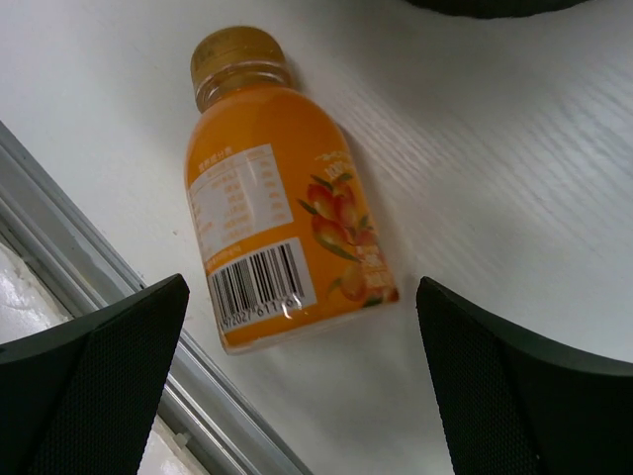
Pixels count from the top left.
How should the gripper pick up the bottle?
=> Close the fingers gently around the sides of its body, without squeezing hard enough to crush it.
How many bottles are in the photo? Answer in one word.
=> One
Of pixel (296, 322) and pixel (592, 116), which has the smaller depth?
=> pixel (296, 322)
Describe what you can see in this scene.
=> A small orange bottle with fruit pictured on its label lies on a pale surface, between two dark gripper fingers. A metallic strip or rail runs diagonally along the lower left. Part of a dark, rounded object shows at the top edge.
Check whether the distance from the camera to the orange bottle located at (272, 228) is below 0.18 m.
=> yes
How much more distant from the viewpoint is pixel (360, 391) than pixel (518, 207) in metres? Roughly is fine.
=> 0.03
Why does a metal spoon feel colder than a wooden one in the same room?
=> Metal conducts heat away from your hand faster than wood does.
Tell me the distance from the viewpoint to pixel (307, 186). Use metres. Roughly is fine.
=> 0.12
